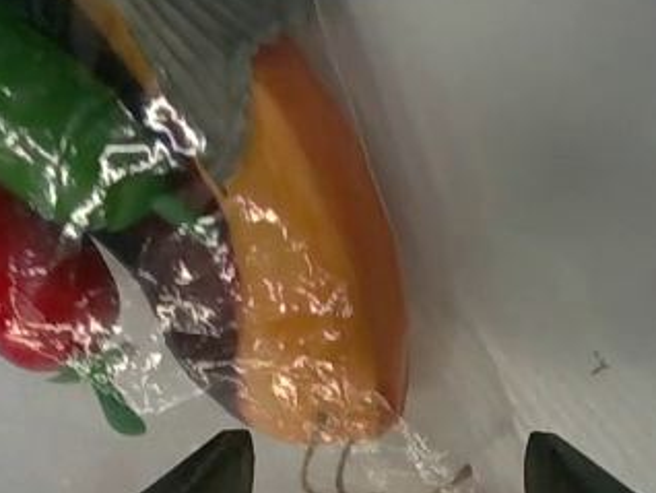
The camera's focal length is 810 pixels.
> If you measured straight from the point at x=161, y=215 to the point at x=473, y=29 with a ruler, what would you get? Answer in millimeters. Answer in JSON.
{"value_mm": 75}
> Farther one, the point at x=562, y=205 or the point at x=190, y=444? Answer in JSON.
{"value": "point at x=190, y=444"}
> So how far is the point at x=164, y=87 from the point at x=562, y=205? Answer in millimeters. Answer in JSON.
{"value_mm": 84}
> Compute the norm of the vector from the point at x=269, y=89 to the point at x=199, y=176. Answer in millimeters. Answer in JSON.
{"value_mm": 23}
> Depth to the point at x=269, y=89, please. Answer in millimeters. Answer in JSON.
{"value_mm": 166}
